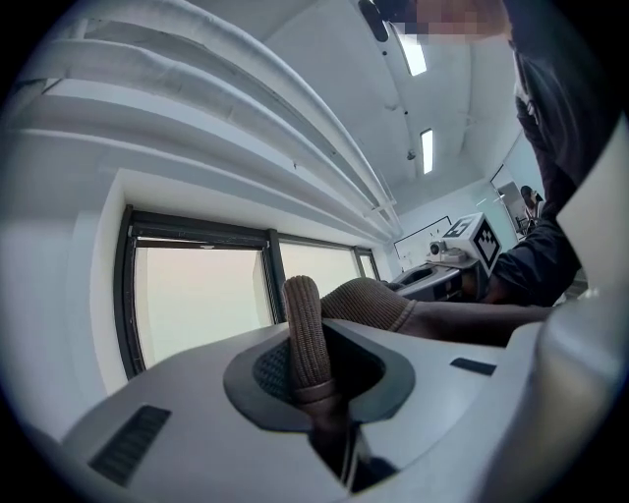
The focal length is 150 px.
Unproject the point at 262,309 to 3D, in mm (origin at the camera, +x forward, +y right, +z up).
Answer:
(927, -344, -396)

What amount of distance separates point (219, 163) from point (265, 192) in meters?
0.31

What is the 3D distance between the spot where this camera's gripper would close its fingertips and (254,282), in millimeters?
950

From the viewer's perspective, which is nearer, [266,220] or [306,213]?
[266,220]

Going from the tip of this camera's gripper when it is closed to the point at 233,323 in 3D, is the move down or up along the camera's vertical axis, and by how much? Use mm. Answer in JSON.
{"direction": "down", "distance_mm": 374}

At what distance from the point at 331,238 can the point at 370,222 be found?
2.840 ft

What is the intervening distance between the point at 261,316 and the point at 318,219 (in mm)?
858

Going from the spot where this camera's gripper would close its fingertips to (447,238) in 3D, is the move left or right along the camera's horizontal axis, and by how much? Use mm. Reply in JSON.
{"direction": "right", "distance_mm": 199}

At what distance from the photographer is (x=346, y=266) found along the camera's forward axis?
2.10 m

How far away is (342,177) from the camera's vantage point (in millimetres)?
1031

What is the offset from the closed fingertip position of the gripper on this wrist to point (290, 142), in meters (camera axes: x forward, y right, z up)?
(0.530, -0.127, 0.593)

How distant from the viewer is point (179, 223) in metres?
0.62

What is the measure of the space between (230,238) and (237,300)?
382mm

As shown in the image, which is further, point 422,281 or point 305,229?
point 305,229

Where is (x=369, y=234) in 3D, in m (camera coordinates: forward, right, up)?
(2.463, 0.944, 0.288)

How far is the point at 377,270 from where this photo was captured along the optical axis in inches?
120.18

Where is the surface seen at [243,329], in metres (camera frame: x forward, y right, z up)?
(0.785, -0.428, -0.475)

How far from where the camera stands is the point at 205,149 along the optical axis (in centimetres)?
55.9

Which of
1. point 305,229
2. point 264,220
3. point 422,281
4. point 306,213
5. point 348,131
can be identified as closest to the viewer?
point 422,281

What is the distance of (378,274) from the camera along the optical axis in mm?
3030

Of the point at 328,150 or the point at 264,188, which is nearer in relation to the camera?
the point at 264,188

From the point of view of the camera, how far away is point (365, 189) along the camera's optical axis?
2621 mm

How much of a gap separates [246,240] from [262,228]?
0.564ft

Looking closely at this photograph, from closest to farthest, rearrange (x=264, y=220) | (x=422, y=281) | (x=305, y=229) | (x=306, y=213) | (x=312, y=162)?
(x=422, y=281)
(x=312, y=162)
(x=264, y=220)
(x=306, y=213)
(x=305, y=229)

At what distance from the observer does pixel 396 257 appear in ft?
9.60

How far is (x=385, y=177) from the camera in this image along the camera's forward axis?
114.57 inches

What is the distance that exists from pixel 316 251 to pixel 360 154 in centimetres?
105.4
